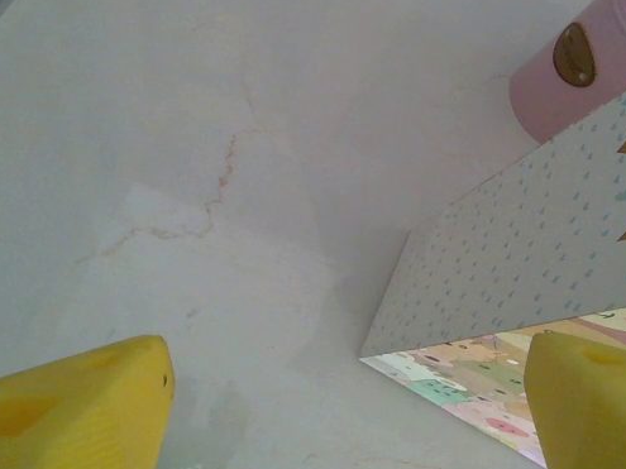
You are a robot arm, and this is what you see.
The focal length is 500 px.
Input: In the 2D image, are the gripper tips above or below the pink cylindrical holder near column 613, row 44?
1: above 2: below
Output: 2
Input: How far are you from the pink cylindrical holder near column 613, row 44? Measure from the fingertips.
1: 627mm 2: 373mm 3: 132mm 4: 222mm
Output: 2
